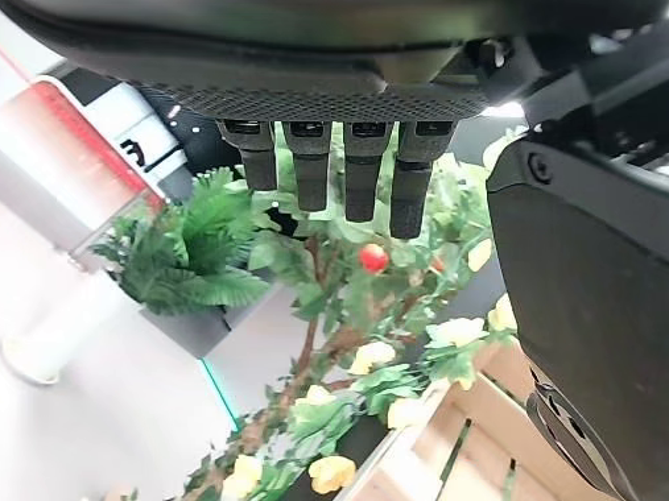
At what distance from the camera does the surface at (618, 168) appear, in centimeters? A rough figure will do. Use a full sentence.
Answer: The surface at (618, 168) has a depth from the camera of 5cm.
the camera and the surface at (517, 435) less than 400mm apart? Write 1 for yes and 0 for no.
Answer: 0
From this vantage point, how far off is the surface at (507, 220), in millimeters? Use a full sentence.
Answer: Seen from the camera, the surface at (507, 220) lies at a depth of 77mm.
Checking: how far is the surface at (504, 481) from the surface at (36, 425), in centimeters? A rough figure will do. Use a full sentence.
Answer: The 3D distance between the surface at (504, 481) and the surface at (36, 425) comes to 140cm.
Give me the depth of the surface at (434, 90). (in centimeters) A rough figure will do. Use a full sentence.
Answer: The estimated depth of the surface at (434, 90) from the camera is 6cm.
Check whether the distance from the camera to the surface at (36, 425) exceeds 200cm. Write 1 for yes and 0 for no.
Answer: 0
